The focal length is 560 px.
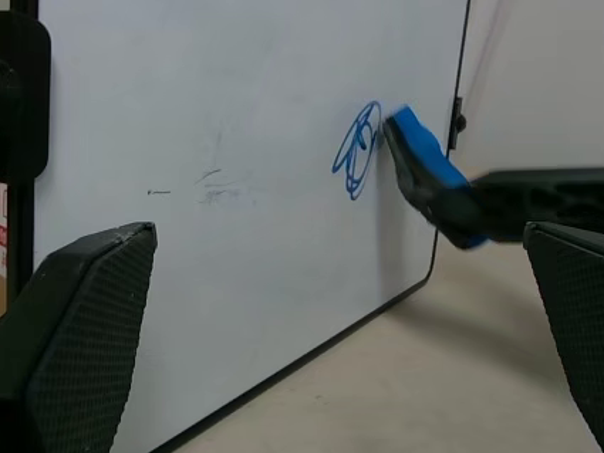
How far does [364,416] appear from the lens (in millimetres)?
218

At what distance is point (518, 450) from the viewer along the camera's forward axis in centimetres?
22.1

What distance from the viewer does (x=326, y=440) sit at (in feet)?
0.66

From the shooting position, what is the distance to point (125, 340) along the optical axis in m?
0.09

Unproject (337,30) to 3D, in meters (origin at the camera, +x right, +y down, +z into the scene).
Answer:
(0.013, -0.073, 0.203)

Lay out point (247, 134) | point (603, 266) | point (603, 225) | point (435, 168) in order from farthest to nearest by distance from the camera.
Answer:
point (435, 168) → point (603, 225) → point (247, 134) → point (603, 266)

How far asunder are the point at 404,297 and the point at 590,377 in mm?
239

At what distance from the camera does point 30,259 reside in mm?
117

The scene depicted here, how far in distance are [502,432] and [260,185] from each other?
5.60 inches

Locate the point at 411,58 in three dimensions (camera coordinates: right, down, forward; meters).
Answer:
(0.052, -0.080, 0.264)

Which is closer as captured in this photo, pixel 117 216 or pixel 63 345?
pixel 63 345

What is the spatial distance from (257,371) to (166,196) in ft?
0.28

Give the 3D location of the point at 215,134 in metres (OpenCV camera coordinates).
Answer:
(-0.025, -0.026, 0.158)

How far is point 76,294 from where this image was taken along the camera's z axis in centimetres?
6.9

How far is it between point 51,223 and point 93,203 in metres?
0.01

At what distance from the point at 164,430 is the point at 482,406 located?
141 millimetres

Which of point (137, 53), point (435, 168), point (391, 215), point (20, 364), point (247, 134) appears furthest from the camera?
point (391, 215)

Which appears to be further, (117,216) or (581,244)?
(117,216)

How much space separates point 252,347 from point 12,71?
0.13 meters

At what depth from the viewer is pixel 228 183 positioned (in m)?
0.17

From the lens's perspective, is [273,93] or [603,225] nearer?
[273,93]

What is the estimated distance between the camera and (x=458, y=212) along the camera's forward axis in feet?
0.77

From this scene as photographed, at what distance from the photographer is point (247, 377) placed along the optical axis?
0.20m
